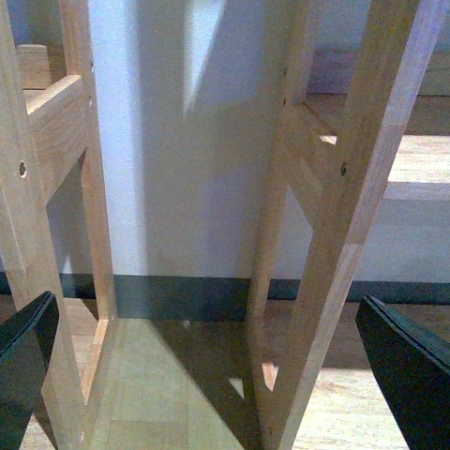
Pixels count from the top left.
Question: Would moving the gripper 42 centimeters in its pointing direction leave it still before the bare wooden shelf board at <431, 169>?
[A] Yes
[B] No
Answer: B

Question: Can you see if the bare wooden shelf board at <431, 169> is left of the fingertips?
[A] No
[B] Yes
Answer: A

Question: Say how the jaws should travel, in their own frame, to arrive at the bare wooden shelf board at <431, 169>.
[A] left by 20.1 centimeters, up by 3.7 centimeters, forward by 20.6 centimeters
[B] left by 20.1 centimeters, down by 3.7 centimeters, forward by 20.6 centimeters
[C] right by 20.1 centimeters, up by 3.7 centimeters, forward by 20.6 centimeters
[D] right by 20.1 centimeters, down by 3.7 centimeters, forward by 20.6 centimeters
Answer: D

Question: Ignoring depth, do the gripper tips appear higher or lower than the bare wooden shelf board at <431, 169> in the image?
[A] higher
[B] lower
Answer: B

